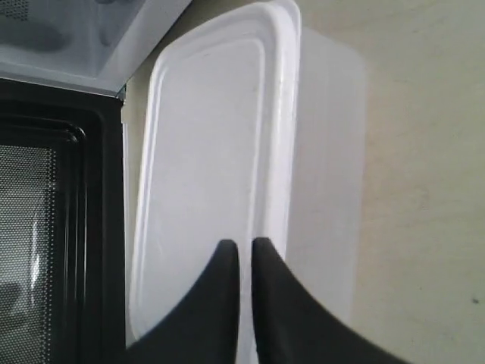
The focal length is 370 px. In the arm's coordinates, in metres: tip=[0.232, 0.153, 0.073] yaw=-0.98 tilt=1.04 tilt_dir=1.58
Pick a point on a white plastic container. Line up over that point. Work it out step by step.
White plastic container: at (223, 176)
Going straight down, the gripper lands at: (396, 254)
Error right in the image ≈ -0.043 m
Error up in the image ≈ 0.034 m
Image right, in the arm's axes = (cos(yaw), sin(yaw)) = (cos(-0.98), sin(-0.98)) = (0.557, -0.830)
Image up, in the arm's axes = (-sin(yaw), cos(yaw)) = (0.830, 0.557)
Move = error right * image right + error up * image up = -0.043 * (0.557, -0.830) + 0.034 * (0.830, 0.557) = (0.004, 0.055) m
Target = tip + move = (0.232, 0.153) + (0.004, 0.055) = (0.236, 0.208) m
Distance to move = sqrt(0.004^2 + 0.055^2) = 0.055 m
Lined up before moving (within 0.02 m)? 0.055 >= 0.02, so no
